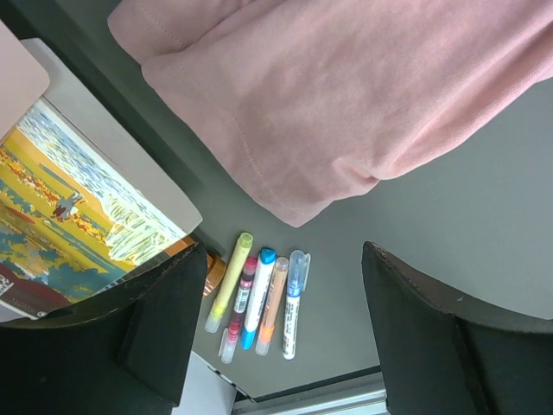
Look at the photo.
Which of the point at (139, 39) or the point at (100, 230) is the shorter distance from the camera?

The point at (139, 39)

Estimate depth: the point at (87, 82).

Around 206 mm

distance camera the point at (116, 143)

Around 185 mm

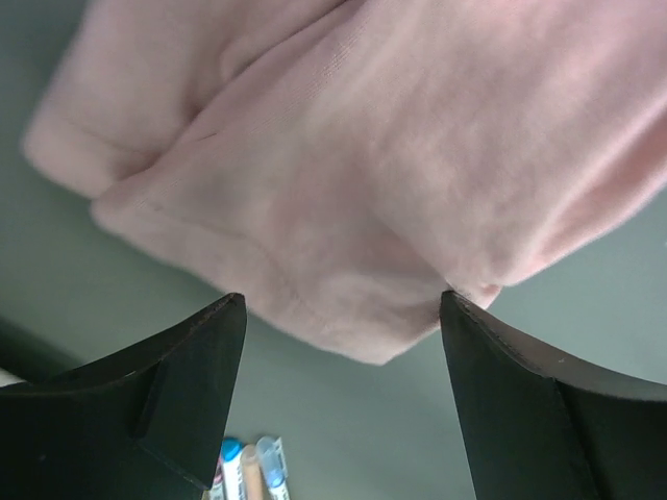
Which of the point at (561, 36) or the point at (110, 432) is the shorter distance from the camera?

The point at (110, 432)

Estimate depth: the point at (371, 405).

Around 223 mm

distance camera the point at (504, 20)

Around 109 mm

